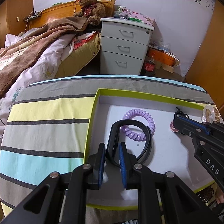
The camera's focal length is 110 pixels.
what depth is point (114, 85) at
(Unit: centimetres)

21 cm.

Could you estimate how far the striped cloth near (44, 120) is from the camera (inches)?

6 in.

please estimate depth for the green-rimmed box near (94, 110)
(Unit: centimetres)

14 cm.

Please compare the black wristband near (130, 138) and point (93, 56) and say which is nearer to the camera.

The black wristband near (130, 138).

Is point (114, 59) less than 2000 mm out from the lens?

Yes.

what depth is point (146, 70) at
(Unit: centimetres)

93 cm.

